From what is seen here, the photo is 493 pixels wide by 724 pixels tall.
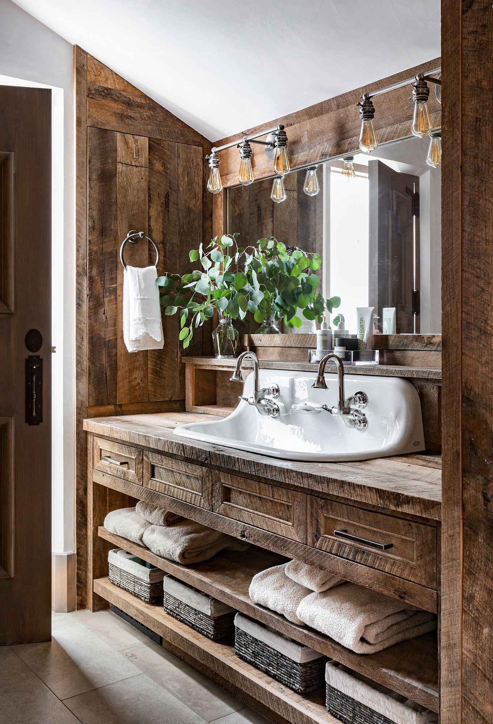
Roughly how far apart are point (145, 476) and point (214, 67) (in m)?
1.40

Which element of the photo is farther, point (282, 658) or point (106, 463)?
point (106, 463)

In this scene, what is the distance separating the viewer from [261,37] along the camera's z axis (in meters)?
2.00

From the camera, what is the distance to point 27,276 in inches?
88.9

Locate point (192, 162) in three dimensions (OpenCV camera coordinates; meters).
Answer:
(-0.23, -0.83, 2.71)

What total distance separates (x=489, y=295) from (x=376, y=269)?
3.09 ft

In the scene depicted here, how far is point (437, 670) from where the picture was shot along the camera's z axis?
1.33m

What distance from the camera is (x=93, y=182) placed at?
2.47m

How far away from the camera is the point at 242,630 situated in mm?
1773

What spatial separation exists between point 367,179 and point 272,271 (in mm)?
494

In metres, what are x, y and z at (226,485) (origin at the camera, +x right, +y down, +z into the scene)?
(-0.05, 0.32, 1.71)

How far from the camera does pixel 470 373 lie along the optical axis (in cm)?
110

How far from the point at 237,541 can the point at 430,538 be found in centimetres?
104

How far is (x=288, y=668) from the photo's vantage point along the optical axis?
1625 mm

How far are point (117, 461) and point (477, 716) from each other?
1457 millimetres

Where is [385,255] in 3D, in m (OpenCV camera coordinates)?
(0.42, -0.32, 1.97)

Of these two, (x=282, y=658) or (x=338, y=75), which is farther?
(x=338, y=75)

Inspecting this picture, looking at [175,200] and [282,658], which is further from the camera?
[175,200]

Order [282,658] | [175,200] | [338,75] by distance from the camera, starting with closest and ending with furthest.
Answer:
[282,658] < [338,75] < [175,200]

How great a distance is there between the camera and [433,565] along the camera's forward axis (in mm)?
1183

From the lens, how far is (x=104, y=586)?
7.97 feet

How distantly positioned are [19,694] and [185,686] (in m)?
0.48

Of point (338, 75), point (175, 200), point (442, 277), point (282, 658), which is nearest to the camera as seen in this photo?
point (442, 277)
